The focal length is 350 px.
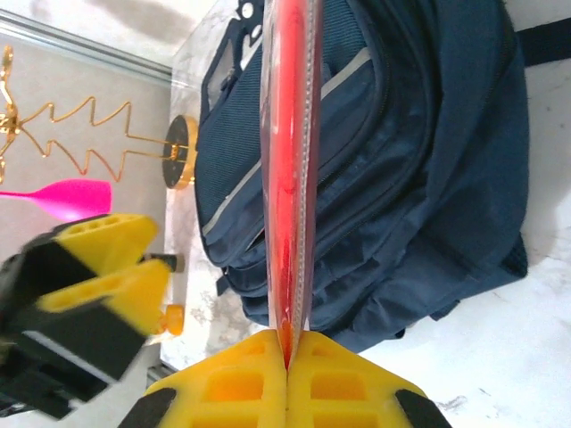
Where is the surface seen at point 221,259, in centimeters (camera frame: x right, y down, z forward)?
(-5.6, 3.7, 31.1)

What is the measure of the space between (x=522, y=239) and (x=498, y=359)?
0.08 m

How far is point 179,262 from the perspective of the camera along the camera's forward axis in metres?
0.71

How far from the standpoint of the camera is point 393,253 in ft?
0.72

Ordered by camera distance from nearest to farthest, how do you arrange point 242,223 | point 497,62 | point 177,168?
point 497,62 < point 242,223 < point 177,168

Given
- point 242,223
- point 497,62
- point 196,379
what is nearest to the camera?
point 196,379

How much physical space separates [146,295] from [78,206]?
491mm

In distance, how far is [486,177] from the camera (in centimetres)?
21.3

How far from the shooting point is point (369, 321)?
0.25 metres

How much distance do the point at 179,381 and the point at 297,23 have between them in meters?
0.07

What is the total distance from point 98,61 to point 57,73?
9.2 centimetres

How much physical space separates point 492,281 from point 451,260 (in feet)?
0.12

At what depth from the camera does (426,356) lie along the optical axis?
10.95 inches

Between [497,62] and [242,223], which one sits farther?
[242,223]

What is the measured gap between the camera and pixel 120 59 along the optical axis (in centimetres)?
83.2

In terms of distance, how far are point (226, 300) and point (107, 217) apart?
319 mm

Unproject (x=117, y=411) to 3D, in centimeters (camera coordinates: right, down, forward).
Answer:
(-36.8, 42.7, 76.2)

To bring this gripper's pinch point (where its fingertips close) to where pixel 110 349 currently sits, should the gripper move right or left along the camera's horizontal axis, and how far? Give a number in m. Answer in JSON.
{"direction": "left", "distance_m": 0.091}

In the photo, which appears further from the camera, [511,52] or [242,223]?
[242,223]

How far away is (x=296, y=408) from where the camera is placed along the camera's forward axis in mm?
58

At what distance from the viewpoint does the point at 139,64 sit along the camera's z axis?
860 mm

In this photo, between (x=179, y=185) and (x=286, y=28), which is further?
(x=179, y=185)

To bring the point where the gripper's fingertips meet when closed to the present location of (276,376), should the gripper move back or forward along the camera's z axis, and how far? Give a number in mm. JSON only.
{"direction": "back", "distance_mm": 26}

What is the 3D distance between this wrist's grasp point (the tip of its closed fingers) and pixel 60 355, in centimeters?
14.1

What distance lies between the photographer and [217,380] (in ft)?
0.23

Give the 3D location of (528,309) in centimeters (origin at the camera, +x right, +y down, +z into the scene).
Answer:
(15.8, 6.0, 22.6)

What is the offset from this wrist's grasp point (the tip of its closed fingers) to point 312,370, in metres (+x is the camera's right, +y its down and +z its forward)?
(0.005, -0.005, -0.023)
